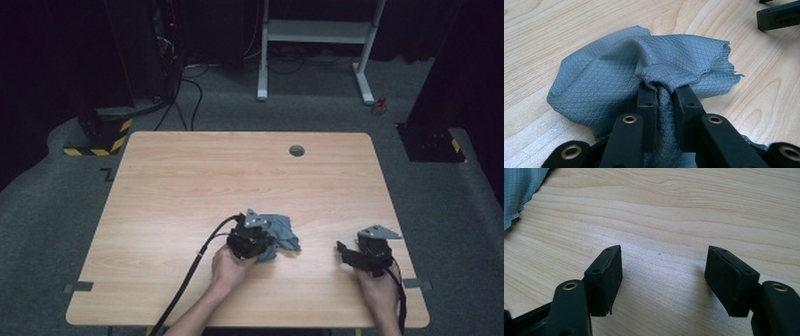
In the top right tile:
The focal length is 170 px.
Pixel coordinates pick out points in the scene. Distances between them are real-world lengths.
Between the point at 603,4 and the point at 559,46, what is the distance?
0.071 metres

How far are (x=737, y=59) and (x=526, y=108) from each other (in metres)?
0.188

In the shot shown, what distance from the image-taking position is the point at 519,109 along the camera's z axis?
11.1 centimetres

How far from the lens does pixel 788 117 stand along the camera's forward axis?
0.149 meters

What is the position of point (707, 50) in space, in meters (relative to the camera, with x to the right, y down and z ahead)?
(0.039, -0.024, 0.120)

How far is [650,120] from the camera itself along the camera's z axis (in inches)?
2.97

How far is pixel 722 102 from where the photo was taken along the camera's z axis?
143 mm

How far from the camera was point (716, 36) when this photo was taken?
184mm

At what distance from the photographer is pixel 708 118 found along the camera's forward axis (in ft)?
0.235

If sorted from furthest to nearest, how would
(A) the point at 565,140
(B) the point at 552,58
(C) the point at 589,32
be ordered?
(C) the point at 589,32
(B) the point at 552,58
(A) the point at 565,140

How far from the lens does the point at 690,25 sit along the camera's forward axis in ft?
0.610

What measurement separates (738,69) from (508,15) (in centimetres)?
22.5

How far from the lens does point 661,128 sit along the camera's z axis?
0.086 meters

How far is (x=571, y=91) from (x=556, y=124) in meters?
0.035

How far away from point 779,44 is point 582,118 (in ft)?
0.733

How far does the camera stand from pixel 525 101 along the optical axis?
0.114 meters

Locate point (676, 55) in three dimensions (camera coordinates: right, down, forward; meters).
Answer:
(0.016, -0.019, 0.111)

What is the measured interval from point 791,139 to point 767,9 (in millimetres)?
134

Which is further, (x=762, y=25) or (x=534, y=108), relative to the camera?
(x=762, y=25)

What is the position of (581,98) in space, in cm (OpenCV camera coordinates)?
(-4.0, 0.8, 9.2)

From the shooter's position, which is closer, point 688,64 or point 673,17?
point 688,64

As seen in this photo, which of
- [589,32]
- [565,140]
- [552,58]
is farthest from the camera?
[589,32]

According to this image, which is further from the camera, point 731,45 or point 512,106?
point 731,45
